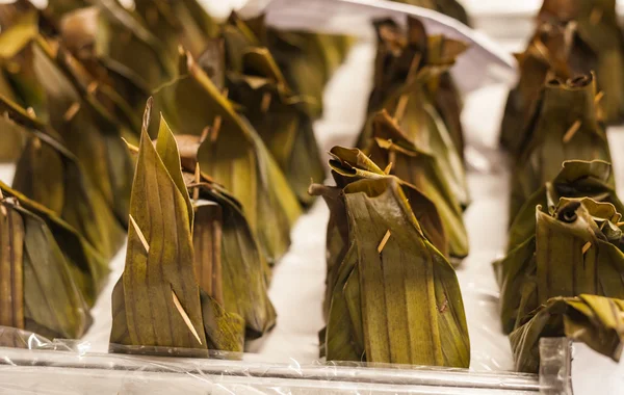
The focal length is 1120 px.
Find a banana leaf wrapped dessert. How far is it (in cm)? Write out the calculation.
Location: (171, 262)
Edges: (148, 102), (181, 351)
Size in the image = √((181 − 148)² + (351 − 102)²) = 251 px
Physical size ≈ 12.5 cm
Depth = focal length × physical size ÷ size in the image = 1120 × 12.5 ÷ 251 = 55.8 cm
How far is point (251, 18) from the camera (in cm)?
75.4
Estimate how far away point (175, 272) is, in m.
0.552
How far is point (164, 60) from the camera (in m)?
0.806
